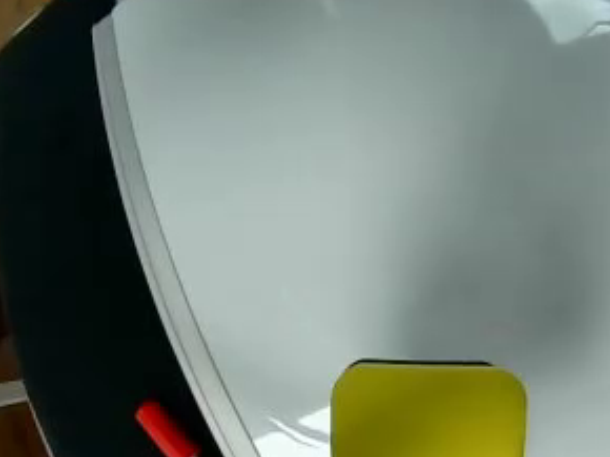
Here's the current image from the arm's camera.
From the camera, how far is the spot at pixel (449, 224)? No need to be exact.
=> 19 cm
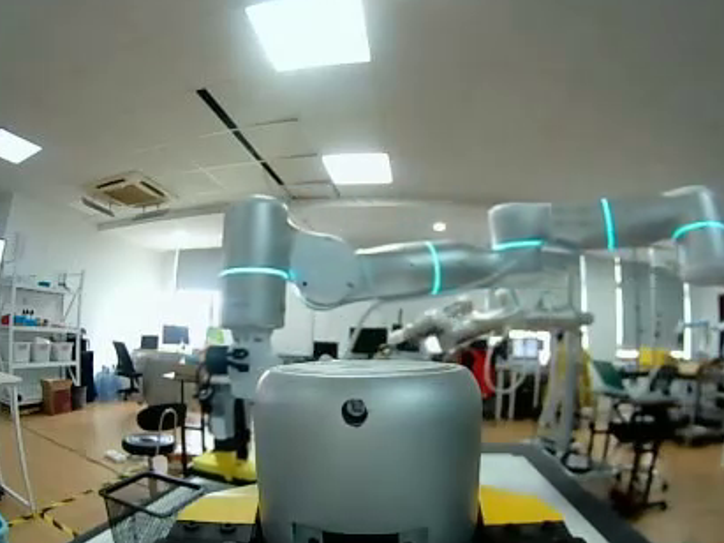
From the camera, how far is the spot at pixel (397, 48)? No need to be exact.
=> 191 cm
